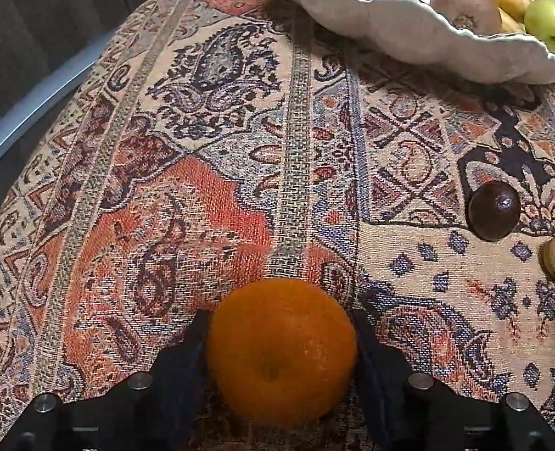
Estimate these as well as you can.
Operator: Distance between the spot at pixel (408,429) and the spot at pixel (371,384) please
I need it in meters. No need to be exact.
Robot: It comes to 0.02 meters.
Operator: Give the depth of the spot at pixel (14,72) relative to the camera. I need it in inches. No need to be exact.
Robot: Around 10 inches.
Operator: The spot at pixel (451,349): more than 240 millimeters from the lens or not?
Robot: no
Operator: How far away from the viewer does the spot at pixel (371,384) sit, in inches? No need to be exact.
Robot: Estimated at 3 inches.
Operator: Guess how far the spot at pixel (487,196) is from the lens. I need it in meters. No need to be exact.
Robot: Its depth is about 0.13 meters.
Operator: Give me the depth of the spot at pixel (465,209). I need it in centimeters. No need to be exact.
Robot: It's about 15 centimeters away.
